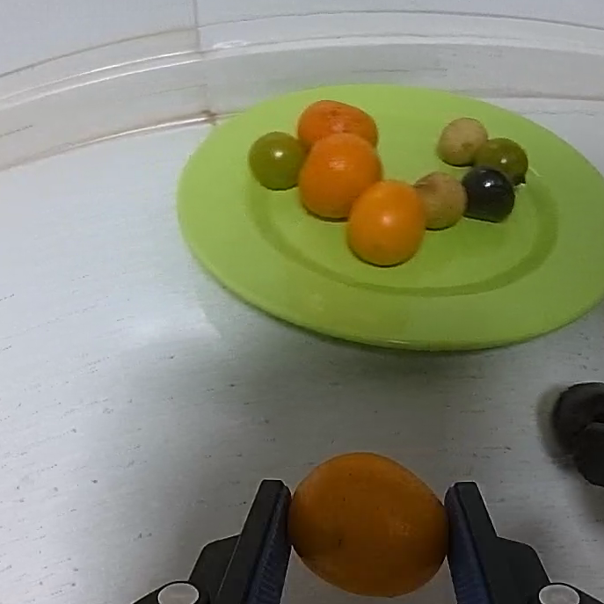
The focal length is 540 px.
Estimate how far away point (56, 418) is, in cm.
17.8
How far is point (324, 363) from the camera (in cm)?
20.1
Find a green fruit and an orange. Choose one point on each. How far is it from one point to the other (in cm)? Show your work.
Green fruit: pixel (278, 157), depth ≈ 24.6 cm
Orange: pixel (366, 526), depth ≈ 10.3 cm
Gap in the image plane ≈ 13.6 cm
Depth gap = 24.6 - 10.3 = 14.3 cm
Total distance = √(gap in the image plane² + depth gap²) = √(13.6² + 14.3²) = 19.7 cm
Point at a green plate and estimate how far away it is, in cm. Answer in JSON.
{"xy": [483, 284], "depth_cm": 22.3}
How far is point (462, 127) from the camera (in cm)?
27.1
